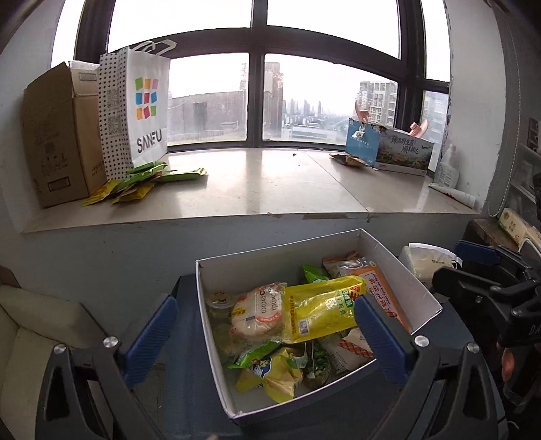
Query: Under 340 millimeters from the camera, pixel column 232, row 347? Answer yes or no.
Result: yes
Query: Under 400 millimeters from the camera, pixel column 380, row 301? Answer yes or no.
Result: yes
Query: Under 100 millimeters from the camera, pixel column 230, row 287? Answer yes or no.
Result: no
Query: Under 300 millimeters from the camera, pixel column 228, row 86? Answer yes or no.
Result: no
